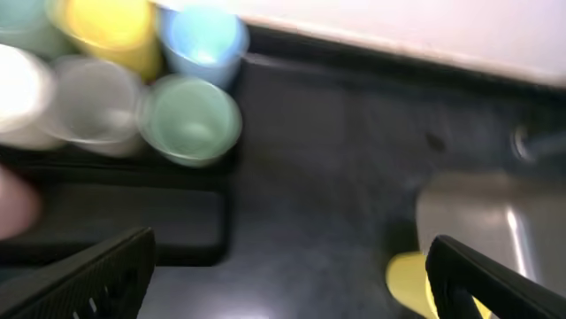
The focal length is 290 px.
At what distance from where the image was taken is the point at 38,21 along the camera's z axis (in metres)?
0.246

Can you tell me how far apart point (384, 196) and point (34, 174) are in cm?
39.5

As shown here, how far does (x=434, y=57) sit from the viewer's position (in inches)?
17.02

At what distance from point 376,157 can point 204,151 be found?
250 millimetres

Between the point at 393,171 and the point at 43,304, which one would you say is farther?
the point at 393,171

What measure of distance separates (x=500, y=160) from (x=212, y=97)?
485 mm

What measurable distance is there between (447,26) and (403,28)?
5.8 cm

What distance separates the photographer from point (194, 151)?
27.1 cm

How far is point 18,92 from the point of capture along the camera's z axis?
0.726 ft

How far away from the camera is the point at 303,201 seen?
1.156 feet

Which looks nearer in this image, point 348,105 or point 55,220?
point 55,220

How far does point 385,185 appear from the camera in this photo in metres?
0.393

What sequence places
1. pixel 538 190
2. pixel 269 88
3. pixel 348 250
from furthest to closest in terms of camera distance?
pixel 538 190, pixel 269 88, pixel 348 250

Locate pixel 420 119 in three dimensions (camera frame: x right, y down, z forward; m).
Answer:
(0.224, -0.064, 0.449)

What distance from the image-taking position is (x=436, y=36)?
397 millimetres

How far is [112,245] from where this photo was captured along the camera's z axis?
7.9 cm

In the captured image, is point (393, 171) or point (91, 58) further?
point (393, 171)

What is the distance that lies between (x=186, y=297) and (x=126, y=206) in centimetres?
11.1

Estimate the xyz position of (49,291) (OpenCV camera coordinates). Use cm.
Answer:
(-4.6, 2.6, 5.6)

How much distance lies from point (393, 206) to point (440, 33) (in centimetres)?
24.6

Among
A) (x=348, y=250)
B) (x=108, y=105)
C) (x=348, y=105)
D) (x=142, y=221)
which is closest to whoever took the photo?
(x=108, y=105)

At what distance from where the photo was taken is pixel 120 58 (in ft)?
0.838

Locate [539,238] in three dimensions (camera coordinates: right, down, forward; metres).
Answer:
(0.413, 0.124, 0.449)
